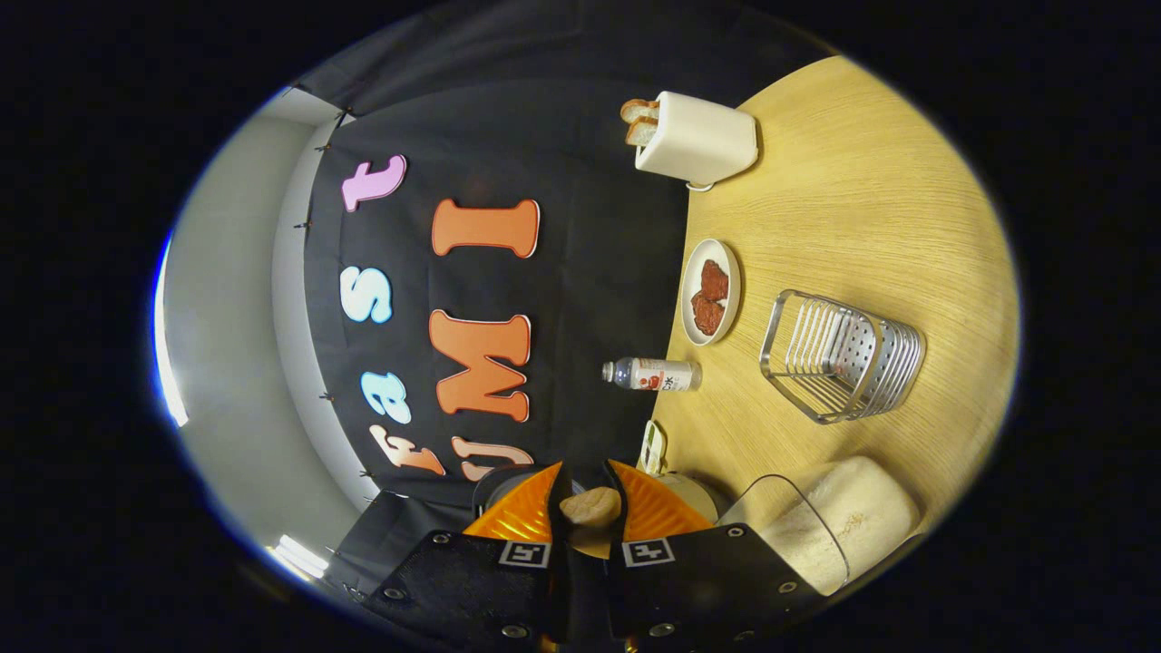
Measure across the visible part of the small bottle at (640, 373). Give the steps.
Actual span: about 19.4 cm
Edges: (602, 371), (701, 378)
Apparent span = sqrt((701 - 602)^2 + (378 - 371)^2) = 99 px
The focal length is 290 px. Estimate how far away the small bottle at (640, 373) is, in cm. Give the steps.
Distance from the camera = focal length * actual span / apparent span = 290 * 19.4 / 99 = 56.8 cm
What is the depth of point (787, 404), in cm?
29.1
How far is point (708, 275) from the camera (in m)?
0.490
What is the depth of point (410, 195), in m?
0.627
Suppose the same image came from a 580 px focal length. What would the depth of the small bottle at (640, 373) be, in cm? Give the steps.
Distance from the camera = focal length * actual span / apparent span = 580 * 19.4 / 99 = 113.7 cm
